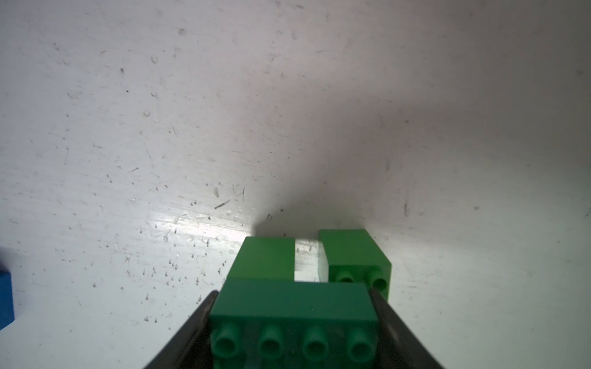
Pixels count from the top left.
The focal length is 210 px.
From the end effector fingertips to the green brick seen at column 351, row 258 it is 33 millimetres.
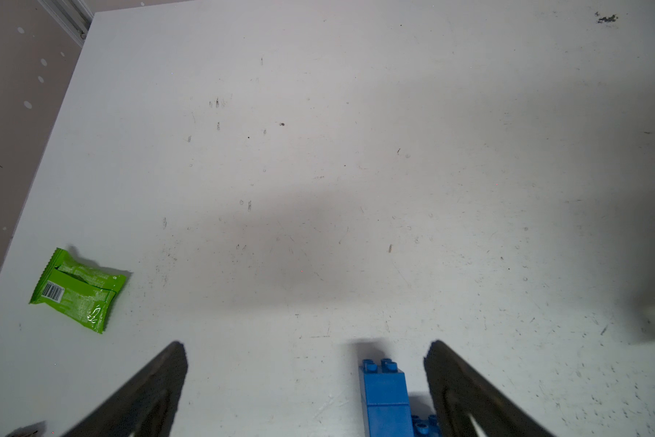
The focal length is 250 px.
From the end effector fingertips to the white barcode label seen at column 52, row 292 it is 295 millimetres.
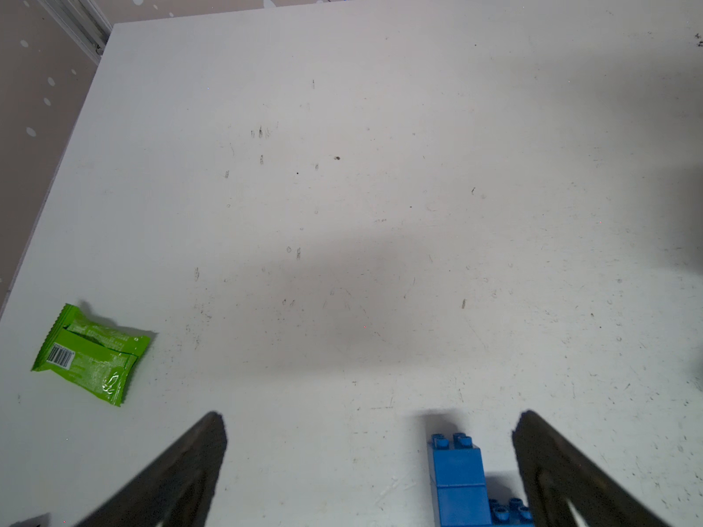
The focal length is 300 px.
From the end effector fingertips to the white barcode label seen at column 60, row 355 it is 298 millimetres.
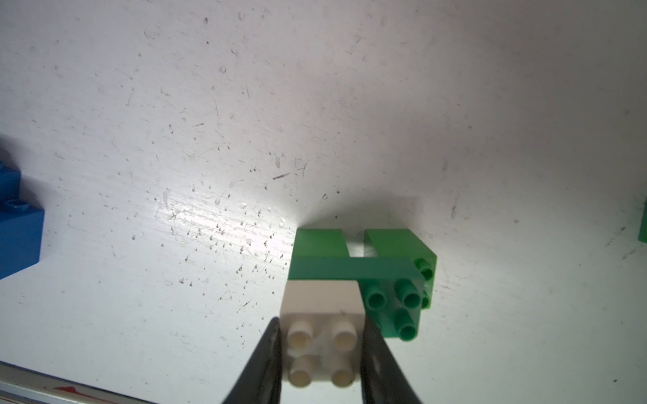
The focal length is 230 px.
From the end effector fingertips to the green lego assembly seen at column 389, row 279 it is 37 millimetres.
